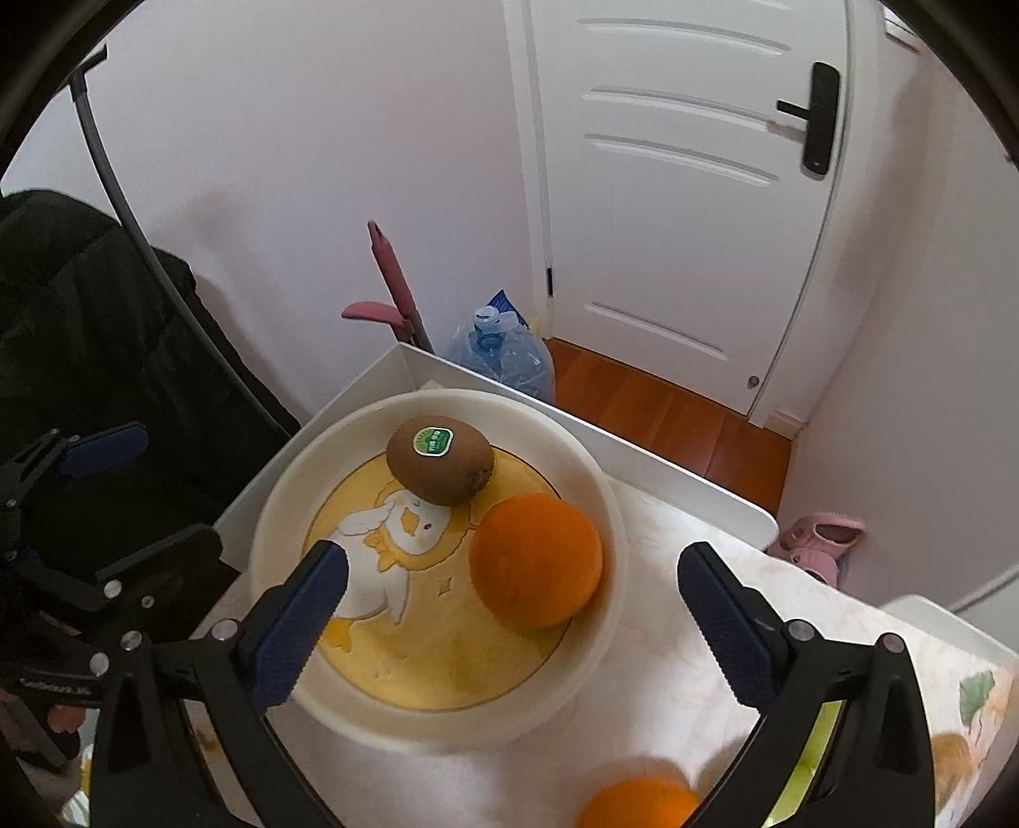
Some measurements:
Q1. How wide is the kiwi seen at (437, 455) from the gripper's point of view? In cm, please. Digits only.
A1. 5.8

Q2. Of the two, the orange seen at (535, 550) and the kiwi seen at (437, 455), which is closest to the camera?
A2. orange

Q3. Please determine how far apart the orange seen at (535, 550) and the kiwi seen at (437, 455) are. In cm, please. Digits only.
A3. 7.4

